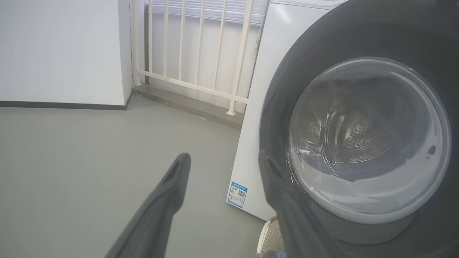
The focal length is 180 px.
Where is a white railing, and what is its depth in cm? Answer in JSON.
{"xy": [198, 53], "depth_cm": 156.2}
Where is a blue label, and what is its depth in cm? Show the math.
Location: (237, 194)
Edge pixels: (228, 193), (245, 197)
Apparent size = sqrt((245 - 228)^2 + (197 - 193)^2) = 17 px
Actual size ≈ 7.0 cm
Distance = focal length * actual size / apparent size = 180 * 7.0 / 17 = 74.1 cm
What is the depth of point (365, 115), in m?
0.463
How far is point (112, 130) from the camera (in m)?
1.171
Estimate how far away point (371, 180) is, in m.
0.497
